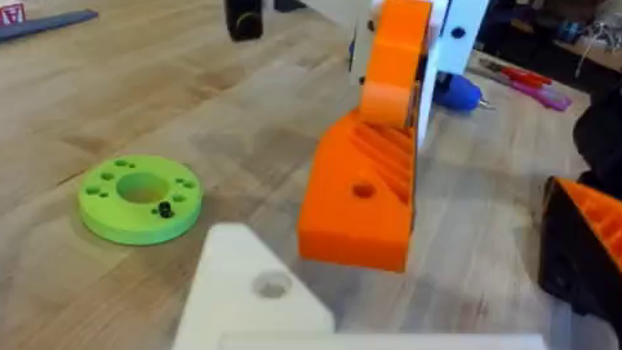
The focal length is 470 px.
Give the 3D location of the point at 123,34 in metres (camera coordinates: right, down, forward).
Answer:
(-0.238, -0.179, 0.606)

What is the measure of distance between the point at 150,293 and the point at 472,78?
639mm

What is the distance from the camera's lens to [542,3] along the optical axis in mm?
1897

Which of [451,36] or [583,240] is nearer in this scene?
[583,240]

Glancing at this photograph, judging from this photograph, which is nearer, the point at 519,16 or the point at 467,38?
the point at 467,38

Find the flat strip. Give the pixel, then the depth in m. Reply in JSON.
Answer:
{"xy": [7, 26], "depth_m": 0.535}

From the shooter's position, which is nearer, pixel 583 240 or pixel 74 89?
pixel 583 240

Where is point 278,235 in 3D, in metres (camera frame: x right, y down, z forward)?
(-0.027, 0.050, 0.387)

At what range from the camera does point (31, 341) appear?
0.909 feet

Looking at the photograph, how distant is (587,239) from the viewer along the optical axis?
0.445 feet

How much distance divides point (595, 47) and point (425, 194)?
1.808 meters

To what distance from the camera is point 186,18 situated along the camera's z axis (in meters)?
0.690

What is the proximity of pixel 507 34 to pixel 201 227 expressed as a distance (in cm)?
189.3

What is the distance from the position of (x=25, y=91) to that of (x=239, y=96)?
0.210m

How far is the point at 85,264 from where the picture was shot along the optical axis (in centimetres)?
32.6

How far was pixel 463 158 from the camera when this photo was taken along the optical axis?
560mm

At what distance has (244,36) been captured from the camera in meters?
0.367

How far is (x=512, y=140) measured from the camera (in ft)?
2.065
